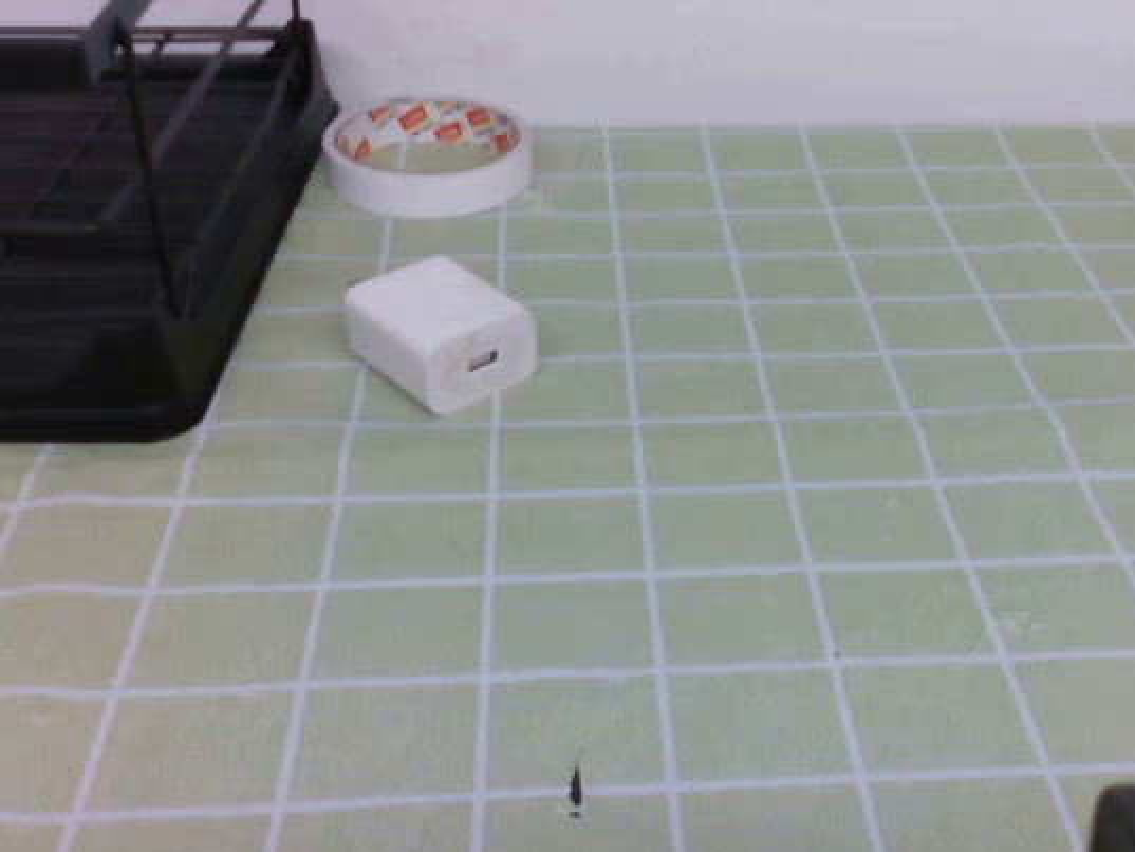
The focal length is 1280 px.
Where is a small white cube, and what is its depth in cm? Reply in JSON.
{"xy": [430, 322], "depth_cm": 44.3}
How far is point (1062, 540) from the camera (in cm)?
40.6
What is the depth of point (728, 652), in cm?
36.2
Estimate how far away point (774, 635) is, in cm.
36.8
